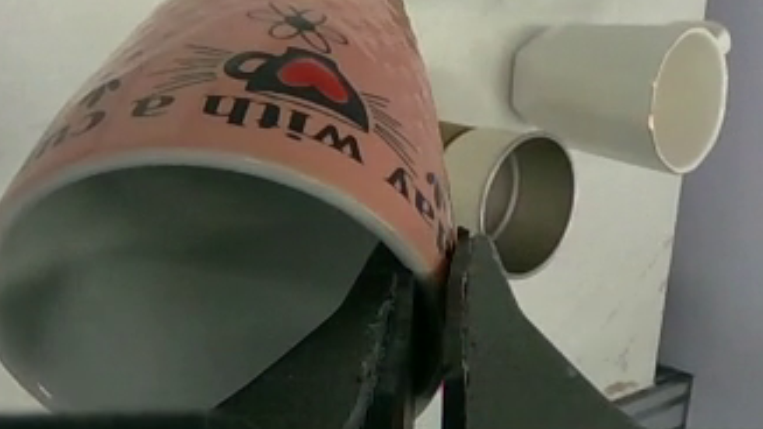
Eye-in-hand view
> If the camera wanted to lean toward the cup, which way would it lean, right or left?
right
> Suppose the cup and a cup placed at the exact middle of the image trade positions. Which way does the cup travel, left or right?
right
